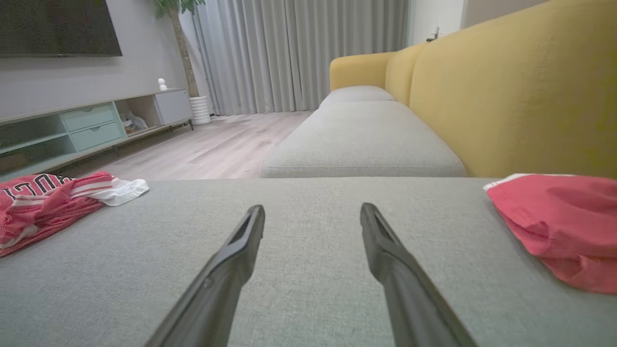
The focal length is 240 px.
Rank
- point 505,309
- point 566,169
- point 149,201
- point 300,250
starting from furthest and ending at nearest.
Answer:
point 566,169, point 149,201, point 300,250, point 505,309

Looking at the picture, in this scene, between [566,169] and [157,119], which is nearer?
[566,169]

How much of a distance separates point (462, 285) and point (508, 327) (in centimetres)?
4.3

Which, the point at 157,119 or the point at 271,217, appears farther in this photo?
the point at 157,119

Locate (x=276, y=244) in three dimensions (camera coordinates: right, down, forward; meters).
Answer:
(-0.036, 0.059, 0.271)

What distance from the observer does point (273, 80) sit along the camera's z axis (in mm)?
3552

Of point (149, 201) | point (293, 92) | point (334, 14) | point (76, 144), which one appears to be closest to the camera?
point (149, 201)

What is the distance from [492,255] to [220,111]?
13.863 ft

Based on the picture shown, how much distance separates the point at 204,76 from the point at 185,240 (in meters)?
4.09

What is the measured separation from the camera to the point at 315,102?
3.59 metres

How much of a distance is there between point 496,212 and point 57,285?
0.53m

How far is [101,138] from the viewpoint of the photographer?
6.199ft

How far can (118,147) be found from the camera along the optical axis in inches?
95.12

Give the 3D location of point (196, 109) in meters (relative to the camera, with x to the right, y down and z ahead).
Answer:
(-1.477, -1.100, 3.100)

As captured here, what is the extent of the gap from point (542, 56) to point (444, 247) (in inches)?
18.60

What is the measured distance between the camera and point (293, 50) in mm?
3330

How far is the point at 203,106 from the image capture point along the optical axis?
316.4 centimetres

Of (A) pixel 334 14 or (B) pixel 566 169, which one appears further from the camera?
(A) pixel 334 14

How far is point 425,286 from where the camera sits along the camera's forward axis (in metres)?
0.06

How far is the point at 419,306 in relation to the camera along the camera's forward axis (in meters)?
0.06

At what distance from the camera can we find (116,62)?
7.551ft

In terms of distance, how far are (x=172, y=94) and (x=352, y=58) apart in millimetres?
2029

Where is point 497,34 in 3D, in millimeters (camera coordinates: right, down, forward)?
(467, -392, 561)
